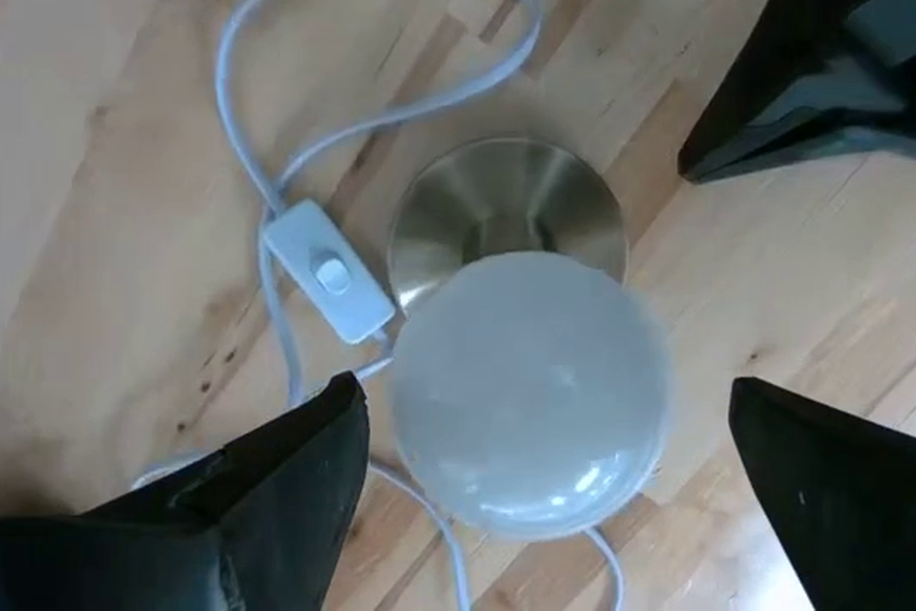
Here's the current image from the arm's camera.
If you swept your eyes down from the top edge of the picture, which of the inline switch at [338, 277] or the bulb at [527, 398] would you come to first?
the inline switch
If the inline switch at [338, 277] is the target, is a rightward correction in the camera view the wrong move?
yes
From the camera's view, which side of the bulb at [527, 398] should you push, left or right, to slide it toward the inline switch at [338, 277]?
right
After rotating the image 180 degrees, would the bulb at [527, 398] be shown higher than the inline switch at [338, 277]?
yes
